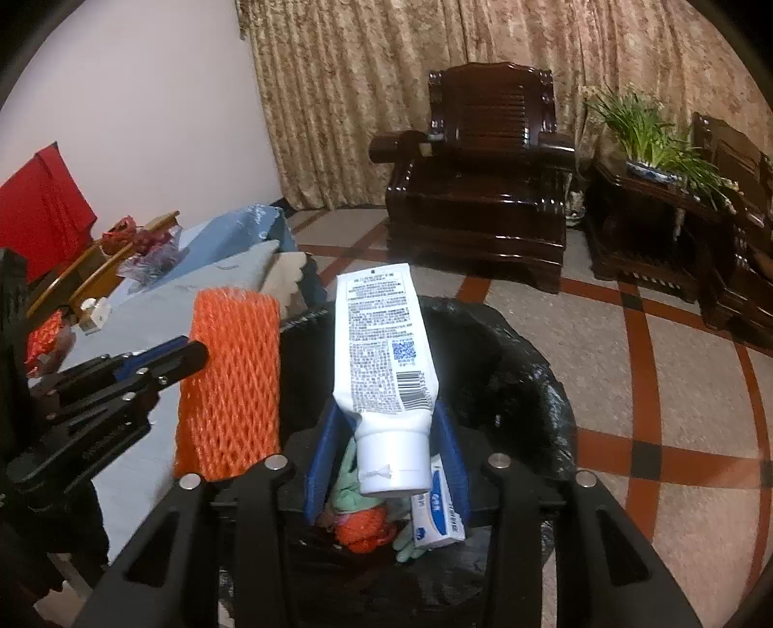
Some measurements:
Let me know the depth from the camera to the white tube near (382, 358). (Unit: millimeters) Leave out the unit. 133
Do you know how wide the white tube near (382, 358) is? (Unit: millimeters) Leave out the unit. 44
